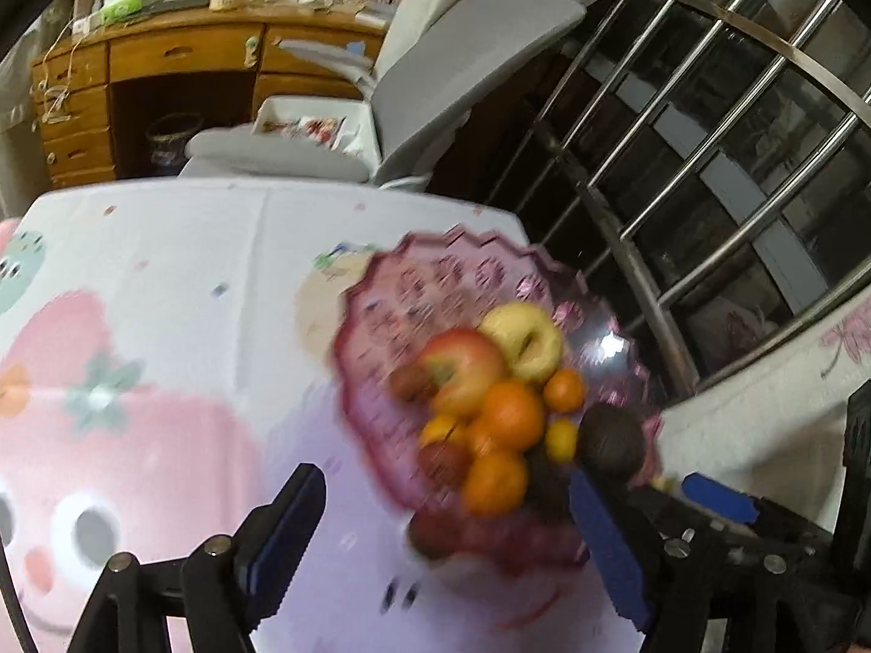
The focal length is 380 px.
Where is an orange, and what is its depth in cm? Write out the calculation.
Position in the image: (510, 416)
Edges: (484, 401), (544, 429)
Span in the image = sqrt((544 - 484)**2 + (429 - 401)**2) = 66 px
True span ~ 4.4 cm
Depth = focal length * true span / span in the image = 380 * 4.4 / 66 = 25.3 cm
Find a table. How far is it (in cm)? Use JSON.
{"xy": [158, 275], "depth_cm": 25.5}
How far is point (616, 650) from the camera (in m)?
0.25
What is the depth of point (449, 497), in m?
0.22
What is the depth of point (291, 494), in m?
0.10
